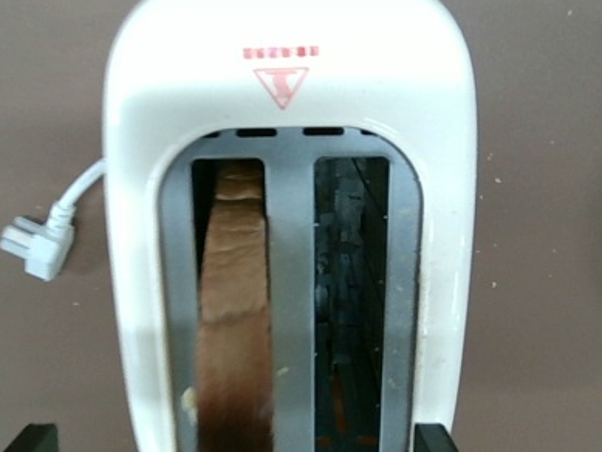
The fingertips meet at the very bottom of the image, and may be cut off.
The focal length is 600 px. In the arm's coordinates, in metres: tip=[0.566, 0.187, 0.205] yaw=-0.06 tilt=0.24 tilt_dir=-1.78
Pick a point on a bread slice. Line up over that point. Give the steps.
Bread slice: pixel (237, 375)
Spot straight below the gripper: (238, 436)
Error right in the picture ≈ 0.001 m
Error up in the picture ≈ 0.025 m
Picture right, in the arm's axes = (cos(yaw), sin(yaw)) = (cos(-0.06), sin(-0.06)) = (0.998, -0.060)
Picture up, in the arm's axes = (-sin(yaw), cos(yaw)) = (0.060, 0.998)
Move = error right · picture right + error up · picture up = 0.001 · (0.998, -0.060) + 0.025 · (0.060, 0.998) = (0.002, 0.025) m
New position = tip + move = (0.566, 0.187) + (0.002, 0.025) = (0.568, 0.212) m
Length of the move = √(0.002² + 0.025²) = 0.025 m
Lined up before the move (within 0.02 m)? 0.025 ≥ 0.02, so no
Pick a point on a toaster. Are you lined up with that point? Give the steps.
Toaster: pixel (293, 65)
Spot straight below the gripper: (238, 436)
Error right in the picture ≈ 0.015 m
Error up in the picture ≈ 0.093 m
Picture right, in the arm's axes = (cos(yaw), sin(yaw)) = (cos(-0.06), sin(-0.06)) = (0.998, -0.060)
Picture up, in the arm's axes = (-sin(yaw), cos(yaw)) = (0.060, 0.998)
Move = error right · picture right + error up · picture up = 0.015 · (0.998, -0.060) + 0.093 · (0.060, 0.998) = (0.021, 0.092) m
New position = tip + move = (0.566, 0.187) + (0.021, 0.092) = (0.587, 0.279) m
Length of the move = √(0.021² + 0.092²) = 0.094 m
Lined up (within 0.02 m)? 0.094 ≥ 0.02, so no
